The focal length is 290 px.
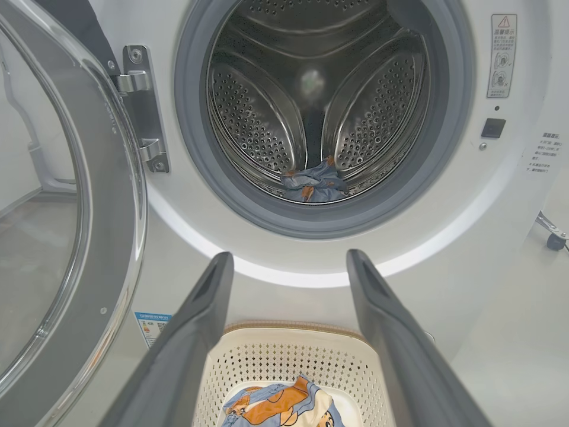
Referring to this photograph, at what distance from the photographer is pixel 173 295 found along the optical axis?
1.435ft

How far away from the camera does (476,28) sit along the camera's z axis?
0.287 m

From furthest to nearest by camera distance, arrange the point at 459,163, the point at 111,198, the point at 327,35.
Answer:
the point at 327,35, the point at 459,163, the point at 111,198

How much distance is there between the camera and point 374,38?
547 millimetres

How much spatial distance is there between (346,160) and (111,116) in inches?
21.31

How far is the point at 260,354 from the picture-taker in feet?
1.613

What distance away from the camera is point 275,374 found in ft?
1.659

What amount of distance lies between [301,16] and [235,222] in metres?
0.409

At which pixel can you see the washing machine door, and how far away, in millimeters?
(110, 248), 225 millimeters

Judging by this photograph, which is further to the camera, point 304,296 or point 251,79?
point 251,79

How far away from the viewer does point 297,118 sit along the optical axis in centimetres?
64.0

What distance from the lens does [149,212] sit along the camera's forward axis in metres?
0.368

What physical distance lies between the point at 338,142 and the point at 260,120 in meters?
0.181

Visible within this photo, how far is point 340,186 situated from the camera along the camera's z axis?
0.525m

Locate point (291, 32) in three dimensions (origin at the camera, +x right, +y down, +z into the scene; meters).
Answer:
(0.014, -0.340, 0.553)

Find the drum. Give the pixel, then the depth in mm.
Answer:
[261,118], 653 mm

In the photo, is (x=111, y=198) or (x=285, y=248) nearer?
(x=111, y=198)

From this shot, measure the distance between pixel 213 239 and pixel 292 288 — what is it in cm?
13.8

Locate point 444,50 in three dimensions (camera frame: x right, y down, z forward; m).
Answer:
(0.165, -0.168, 0.298)
